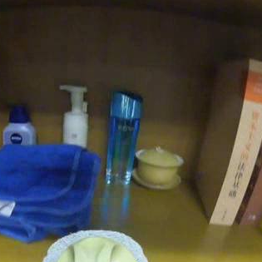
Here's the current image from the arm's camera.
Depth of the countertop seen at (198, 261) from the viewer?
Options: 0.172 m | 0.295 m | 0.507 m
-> 0.295 m
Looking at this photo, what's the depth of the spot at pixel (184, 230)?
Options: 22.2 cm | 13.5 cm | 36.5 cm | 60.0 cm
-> 36.5 cm
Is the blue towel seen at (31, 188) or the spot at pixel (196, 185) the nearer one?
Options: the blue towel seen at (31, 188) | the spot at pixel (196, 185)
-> the blue towel seen at (31, 188)
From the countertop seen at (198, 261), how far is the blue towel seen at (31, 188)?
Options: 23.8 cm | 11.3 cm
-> 23.8 cm
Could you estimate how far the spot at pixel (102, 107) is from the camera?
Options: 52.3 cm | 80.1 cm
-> 52.3 cm
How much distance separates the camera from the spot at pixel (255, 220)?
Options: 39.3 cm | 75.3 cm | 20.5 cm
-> 39.3 cm
